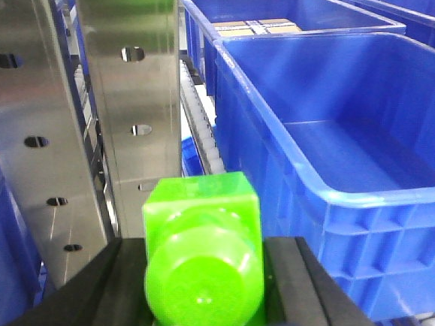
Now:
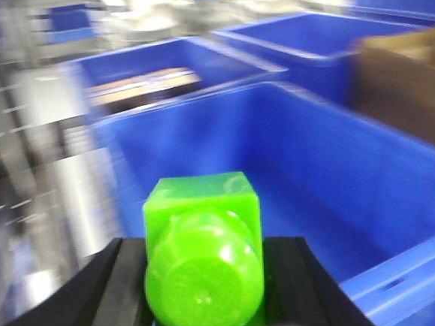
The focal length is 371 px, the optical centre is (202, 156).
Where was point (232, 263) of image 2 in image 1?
moved
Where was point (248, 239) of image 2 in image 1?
on the gripper
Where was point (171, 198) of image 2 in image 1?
moved
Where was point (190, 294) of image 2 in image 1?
moved
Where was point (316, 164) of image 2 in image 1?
[428, 122]
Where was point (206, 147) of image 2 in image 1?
[310, 89]
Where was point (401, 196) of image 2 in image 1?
out of view
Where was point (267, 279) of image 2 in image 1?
on the gripper
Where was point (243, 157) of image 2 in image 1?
[345, 109]
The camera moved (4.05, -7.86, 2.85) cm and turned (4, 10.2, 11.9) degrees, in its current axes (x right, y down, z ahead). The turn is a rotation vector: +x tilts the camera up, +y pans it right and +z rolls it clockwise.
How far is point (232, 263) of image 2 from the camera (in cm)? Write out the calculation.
In image 1: it moved, so can't triangulate
Depth ≈ 8.9 cm
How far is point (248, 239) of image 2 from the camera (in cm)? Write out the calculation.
In image 1: it moves with the camera, so can't triangulate
Depth ≈ 9.6 cm
